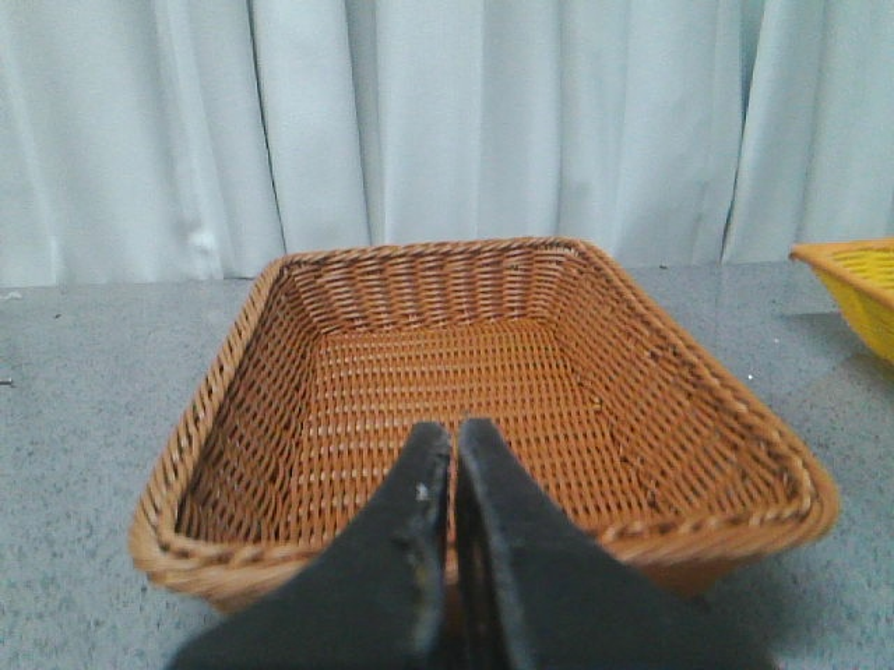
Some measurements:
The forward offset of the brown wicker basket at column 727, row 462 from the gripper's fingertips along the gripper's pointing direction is 14.7 centimetres.
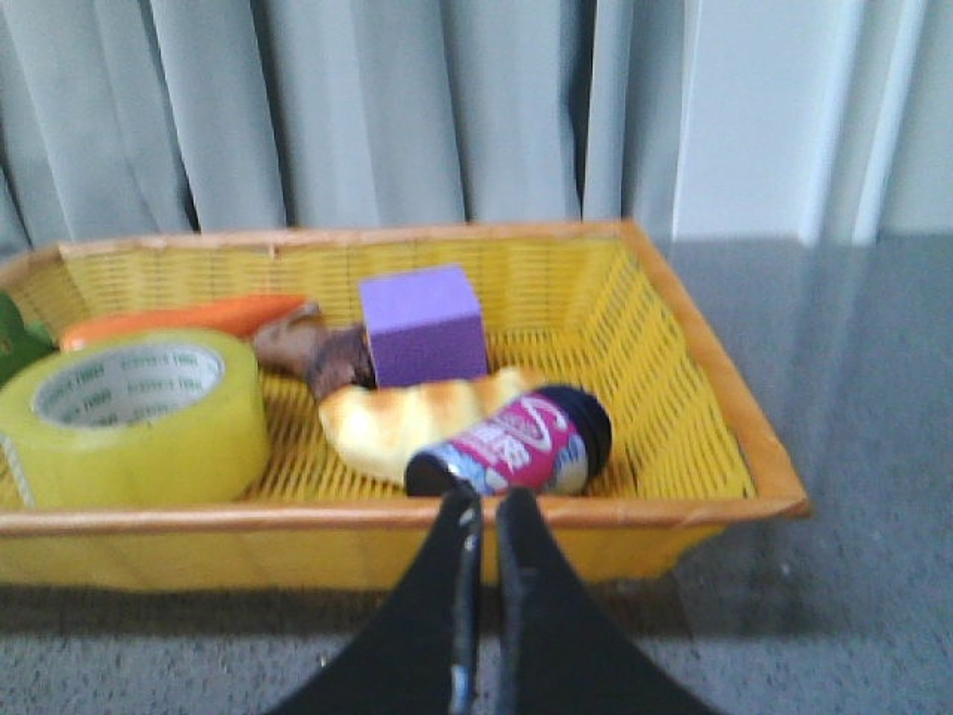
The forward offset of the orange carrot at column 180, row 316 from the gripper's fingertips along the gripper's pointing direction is 31.1 centimetres.
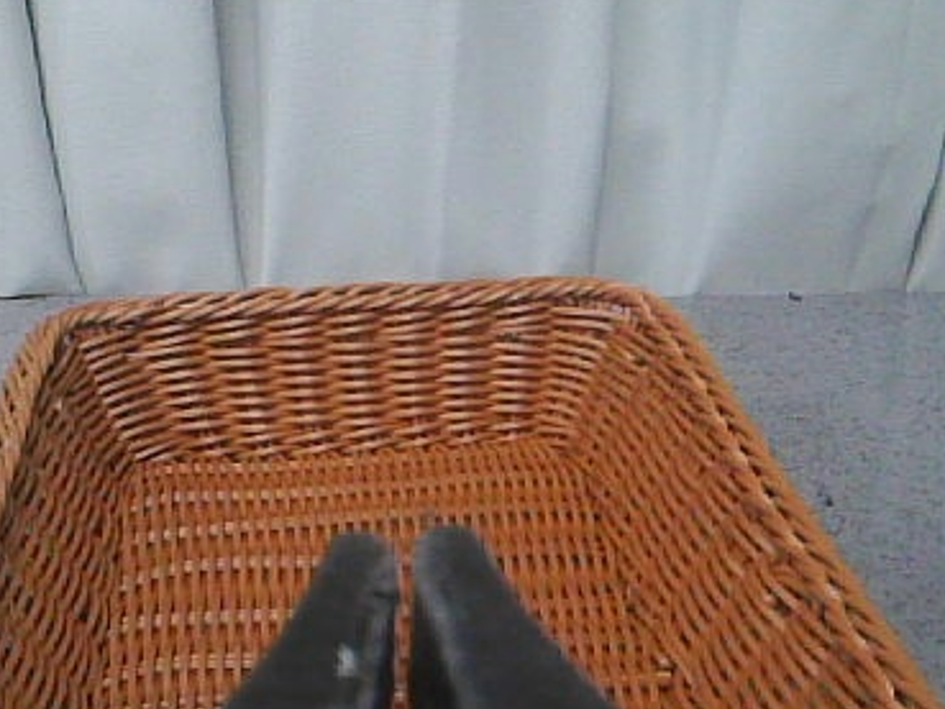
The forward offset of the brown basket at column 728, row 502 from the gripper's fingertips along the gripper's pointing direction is 23.7 centimetres.
